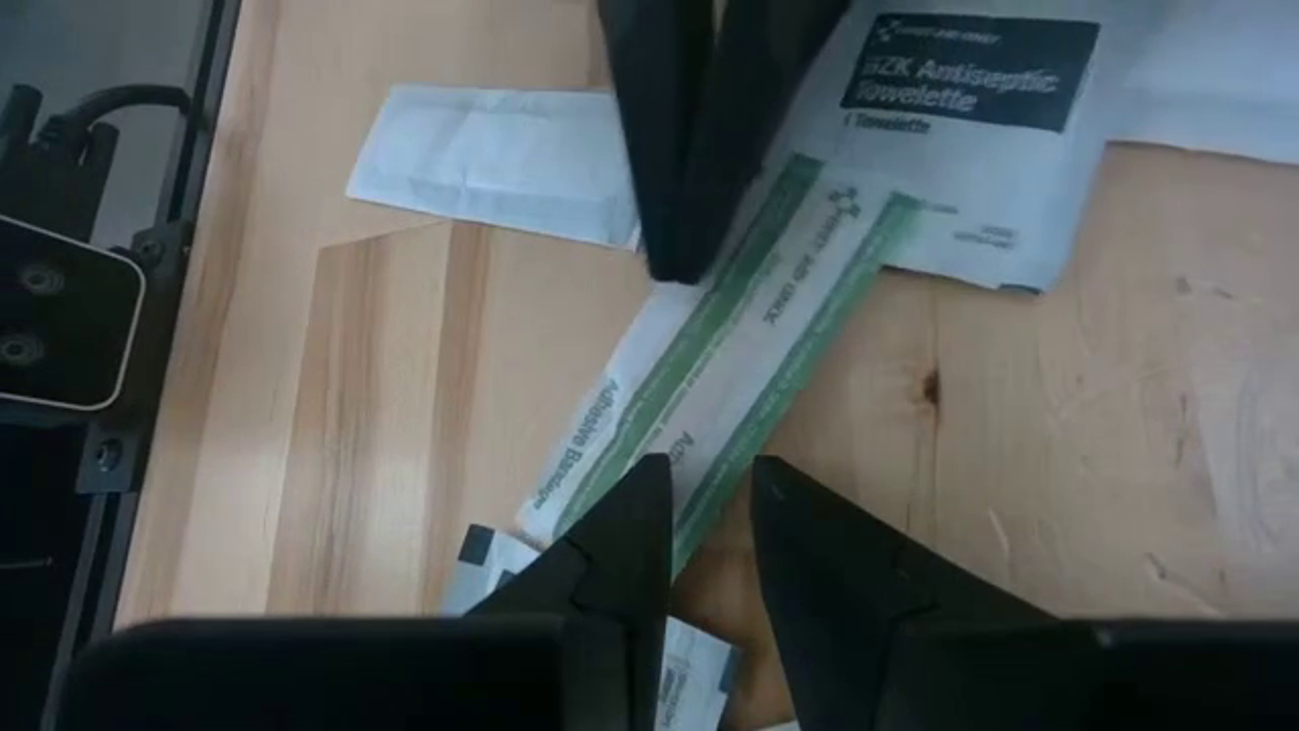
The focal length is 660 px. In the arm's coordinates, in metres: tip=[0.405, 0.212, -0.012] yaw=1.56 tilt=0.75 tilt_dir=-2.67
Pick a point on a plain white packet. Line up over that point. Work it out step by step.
Plain white packet: pixel (490, 155)
Spot straight below the gripper: (724, 477)
Error right in the picture ≈ -0.053 m
Error up in the picture ≈ 0.074 m
Picture right, in the arm's axes = (cos(yaw), sin(yaw)) = (cos(1.56), sin(1.56)) = (0.011, 1.000)
Picture up, in the arm's axes = (-sin(yaw), cos(yaw)) = (-1.000, 0.011)
Move = error right × picture right + error up × picture up = -0.053 × (0.011, 1.000) + 0.074 × (-1.000, 0.011) = (-0.075, -0.052) m
Target = tip + move = (0.405, 0.212) + (-0.075, -0.052) = (0.330, 0.160) m
Distance to move = √((-0.075)² + (-0.052)²) = 0.091 m
Lined up to begin with (within 0.02 m)? 0.091 ≥ 0.02, so no
